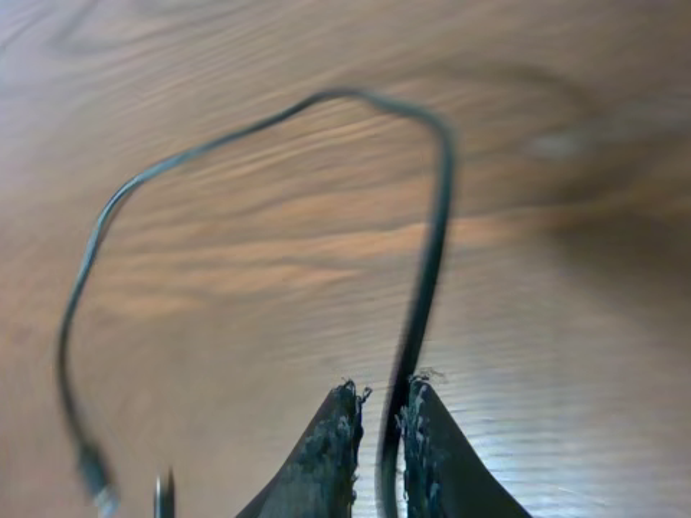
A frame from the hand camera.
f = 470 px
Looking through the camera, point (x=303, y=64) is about 0.293 meters away.
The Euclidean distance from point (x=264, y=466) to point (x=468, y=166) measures 0.197 meters.
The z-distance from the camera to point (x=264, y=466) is 0.260 meters.
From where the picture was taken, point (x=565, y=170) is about 0.217 meters away.
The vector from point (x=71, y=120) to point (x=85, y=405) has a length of 0.222 meters.
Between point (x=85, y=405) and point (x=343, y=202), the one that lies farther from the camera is point (x=85, y=405).
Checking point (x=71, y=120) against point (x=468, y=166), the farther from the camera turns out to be point (x=71, y=120).
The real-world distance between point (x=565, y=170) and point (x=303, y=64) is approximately 0.172 meters.
